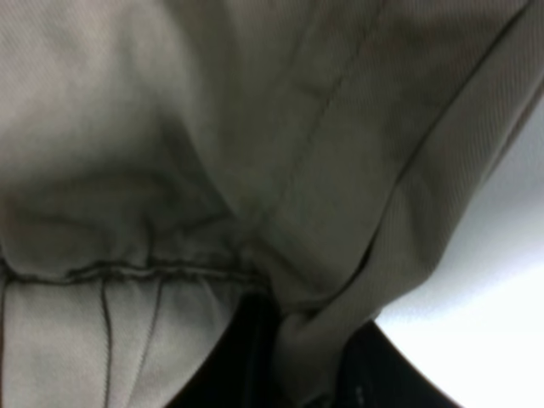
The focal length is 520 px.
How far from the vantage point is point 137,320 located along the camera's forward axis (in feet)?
0.384

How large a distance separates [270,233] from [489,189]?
48 mm

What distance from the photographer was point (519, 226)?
117mm

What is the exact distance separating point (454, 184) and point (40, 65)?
8.2 cm

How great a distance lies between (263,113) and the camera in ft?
0.350

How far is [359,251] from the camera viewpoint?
4.18 inches

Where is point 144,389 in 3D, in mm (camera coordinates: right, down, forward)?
(-29, 44, 122)

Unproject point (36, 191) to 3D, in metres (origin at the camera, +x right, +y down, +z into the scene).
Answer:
(-0.049, -0.002, 0.109)

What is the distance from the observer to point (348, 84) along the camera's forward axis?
103 mm

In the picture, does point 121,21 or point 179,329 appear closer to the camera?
point 121,21

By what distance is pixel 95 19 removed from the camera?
0.315 feet

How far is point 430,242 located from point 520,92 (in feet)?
0.106

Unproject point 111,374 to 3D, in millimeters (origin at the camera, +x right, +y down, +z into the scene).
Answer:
(-37, 40, 120)

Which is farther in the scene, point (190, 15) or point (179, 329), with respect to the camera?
point (179, 329)

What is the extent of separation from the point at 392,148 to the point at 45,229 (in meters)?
0.075

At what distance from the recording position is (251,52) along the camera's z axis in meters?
0.100

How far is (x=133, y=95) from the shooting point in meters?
0.103

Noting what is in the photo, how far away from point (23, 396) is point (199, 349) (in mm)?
43

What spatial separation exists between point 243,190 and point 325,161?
0.019 meters

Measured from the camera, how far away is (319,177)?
10.9 centimetres
